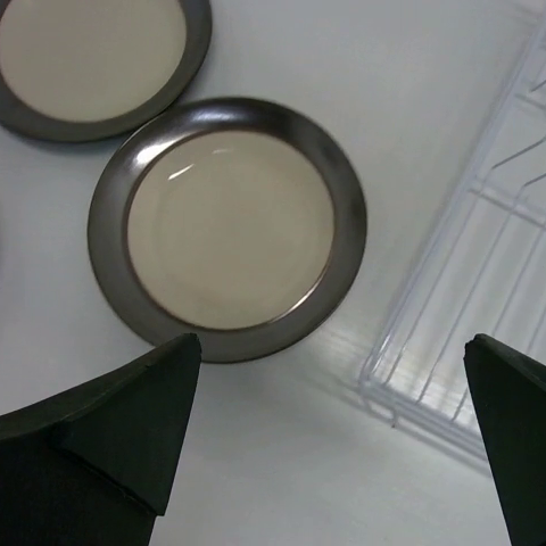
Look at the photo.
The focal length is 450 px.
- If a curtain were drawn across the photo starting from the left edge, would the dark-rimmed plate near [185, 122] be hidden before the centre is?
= yes
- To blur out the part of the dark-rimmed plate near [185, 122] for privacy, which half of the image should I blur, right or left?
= left
